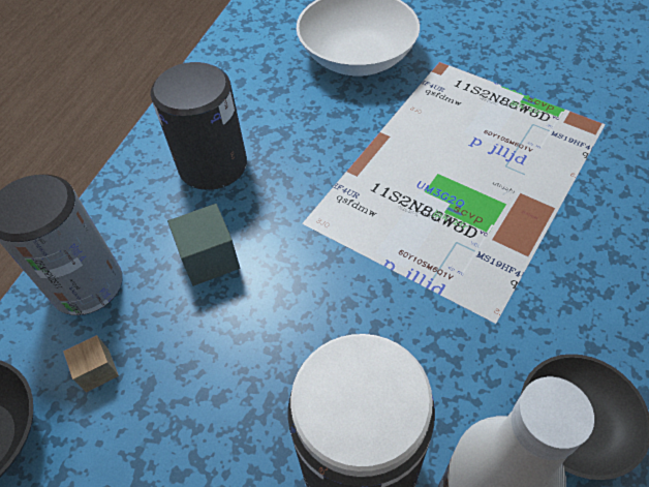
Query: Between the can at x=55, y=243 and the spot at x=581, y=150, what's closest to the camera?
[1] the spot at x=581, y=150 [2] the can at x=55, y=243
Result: [2]
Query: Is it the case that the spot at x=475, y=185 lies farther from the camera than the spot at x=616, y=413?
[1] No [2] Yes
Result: [2]
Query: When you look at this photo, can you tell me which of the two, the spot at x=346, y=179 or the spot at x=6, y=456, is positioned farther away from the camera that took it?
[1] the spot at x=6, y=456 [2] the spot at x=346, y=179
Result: [2]
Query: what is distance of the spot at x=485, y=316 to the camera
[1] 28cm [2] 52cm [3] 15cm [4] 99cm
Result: [2]
